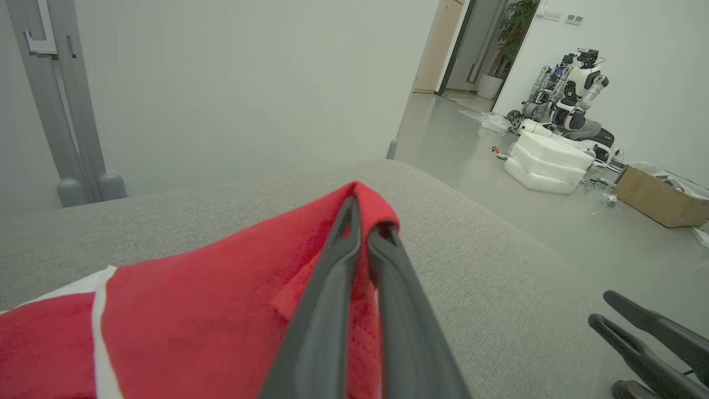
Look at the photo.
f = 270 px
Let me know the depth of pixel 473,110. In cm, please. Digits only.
375.9
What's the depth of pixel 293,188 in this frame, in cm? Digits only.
41.6
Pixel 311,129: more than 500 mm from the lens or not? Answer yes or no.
yes
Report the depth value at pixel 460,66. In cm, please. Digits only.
438.4
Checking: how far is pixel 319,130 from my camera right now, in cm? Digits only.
86.8
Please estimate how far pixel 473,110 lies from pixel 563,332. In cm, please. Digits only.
394.9
